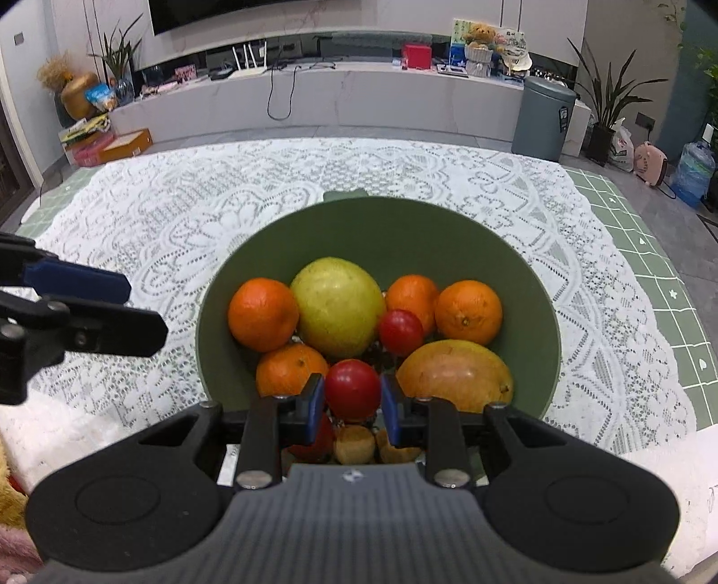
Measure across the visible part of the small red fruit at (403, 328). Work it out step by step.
Real span ~ 2.8 cm
Endpoints: (382, 344), (418, 318)
Apparent span = sqrt((418 - 382)**2 + (344 - 318)**2) = 44 px
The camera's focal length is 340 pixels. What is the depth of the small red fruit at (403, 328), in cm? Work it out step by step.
Depth = focal length * real span / apparent span = 340 * 2.8 / 44 = 21.6 cm
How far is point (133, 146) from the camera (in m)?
1.51
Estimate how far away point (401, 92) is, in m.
1.37
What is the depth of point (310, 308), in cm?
20.8
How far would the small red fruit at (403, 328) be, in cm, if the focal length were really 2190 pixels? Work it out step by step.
Depth = focal length * real span / apparent span = 2190 * 2.8 / 44 = 139.4 cm
